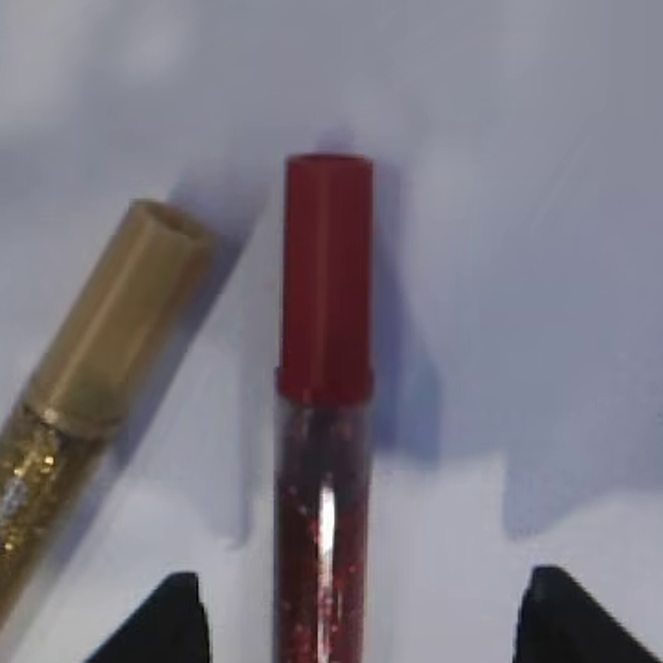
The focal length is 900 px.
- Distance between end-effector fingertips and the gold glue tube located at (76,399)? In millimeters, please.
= 47
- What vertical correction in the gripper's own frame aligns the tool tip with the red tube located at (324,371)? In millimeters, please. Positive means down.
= -28
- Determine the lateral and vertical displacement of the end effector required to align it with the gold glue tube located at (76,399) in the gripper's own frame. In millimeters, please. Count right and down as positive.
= [-38, -23]
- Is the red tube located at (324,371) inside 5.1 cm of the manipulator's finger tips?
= Yes.
